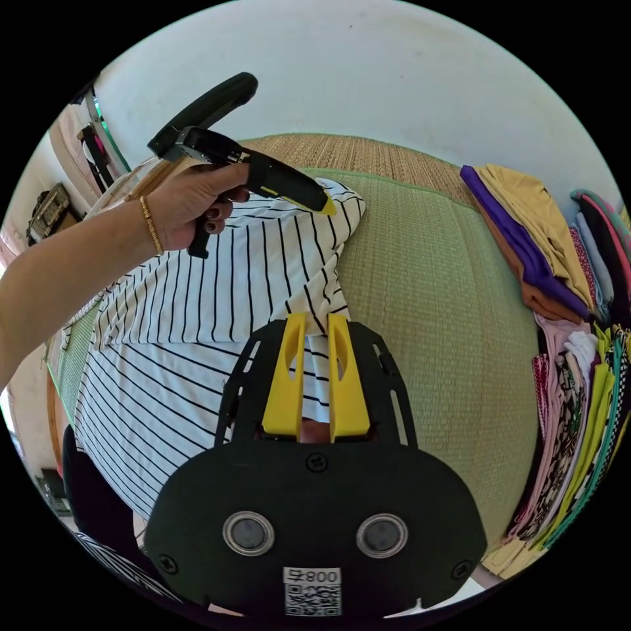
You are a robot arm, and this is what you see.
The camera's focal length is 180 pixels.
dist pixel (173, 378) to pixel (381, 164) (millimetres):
650
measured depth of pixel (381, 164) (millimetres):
375
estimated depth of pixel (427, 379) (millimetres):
203
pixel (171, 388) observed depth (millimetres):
207
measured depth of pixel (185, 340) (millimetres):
225
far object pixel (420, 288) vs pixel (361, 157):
pixel (361, 157)
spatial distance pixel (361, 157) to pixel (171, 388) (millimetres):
668
